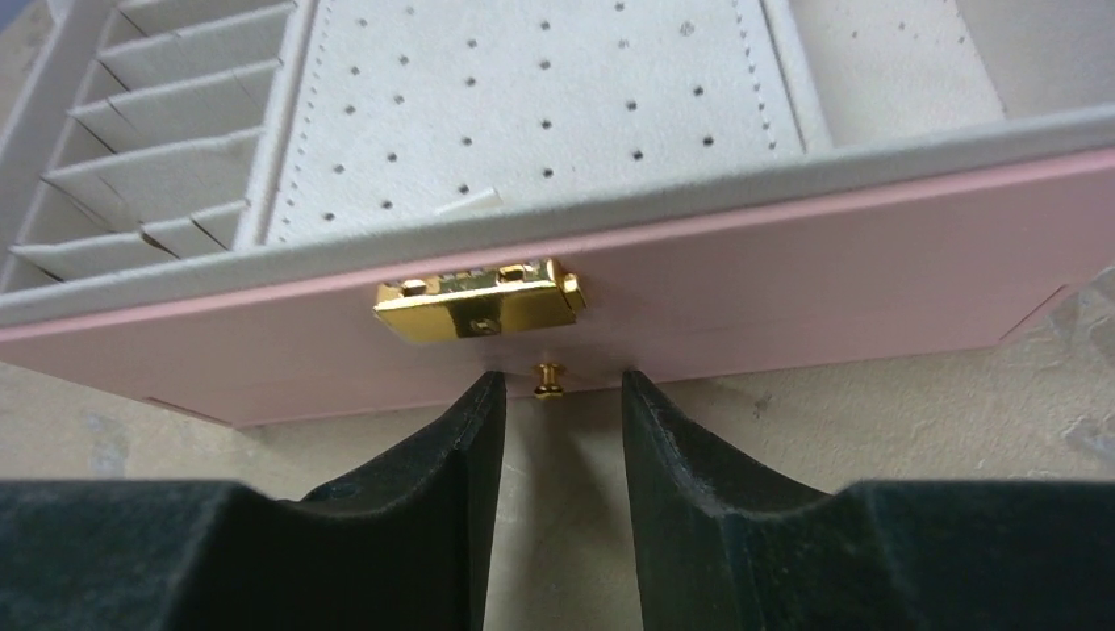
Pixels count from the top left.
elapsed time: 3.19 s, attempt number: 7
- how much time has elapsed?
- 3.19 seconds have elapsed.
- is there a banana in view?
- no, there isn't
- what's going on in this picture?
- a black two-fingered gripper is in front of a pink box with a pale lined inside full of compartments and a shiny gold latch on its front.
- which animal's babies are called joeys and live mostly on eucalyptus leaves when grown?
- the koala
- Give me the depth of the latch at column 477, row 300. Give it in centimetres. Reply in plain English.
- From the look of it, the latch at column 477, row 300 is 9.6 centimeters from the camera.
